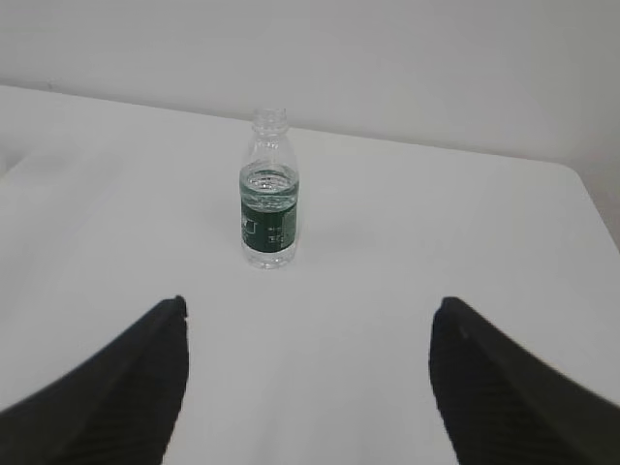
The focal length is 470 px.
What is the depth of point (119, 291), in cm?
47.2
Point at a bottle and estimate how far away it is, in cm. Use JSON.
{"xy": [266, 193], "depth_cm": 45.5}
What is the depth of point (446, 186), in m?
0.657
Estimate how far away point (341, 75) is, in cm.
71.4
